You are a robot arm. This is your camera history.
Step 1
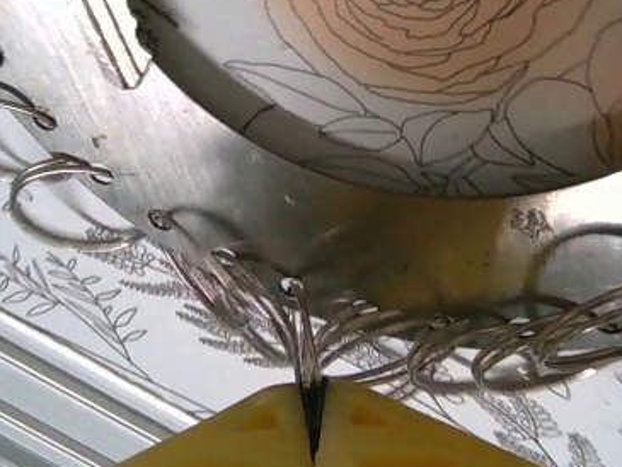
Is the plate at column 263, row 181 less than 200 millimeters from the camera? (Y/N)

Y

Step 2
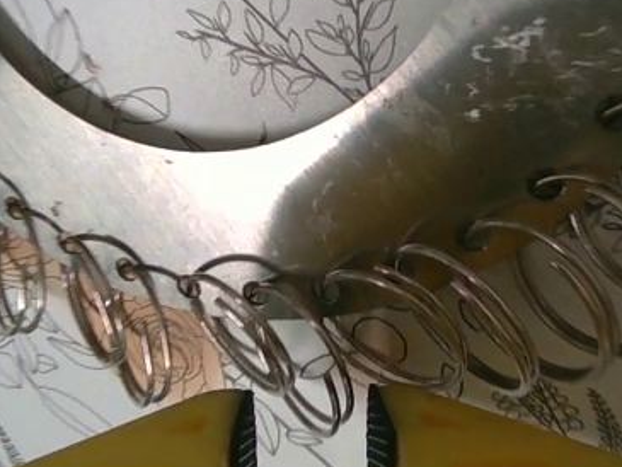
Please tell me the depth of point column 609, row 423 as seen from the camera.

95 millimeters

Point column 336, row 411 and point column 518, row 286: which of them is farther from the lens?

Point column 336, row 411

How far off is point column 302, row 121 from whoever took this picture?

92 millimeters

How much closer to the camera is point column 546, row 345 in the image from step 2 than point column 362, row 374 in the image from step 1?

29 millimeters

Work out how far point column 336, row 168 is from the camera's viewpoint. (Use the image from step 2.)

93 millimeters

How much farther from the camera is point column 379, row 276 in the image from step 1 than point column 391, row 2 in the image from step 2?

24 millimeters

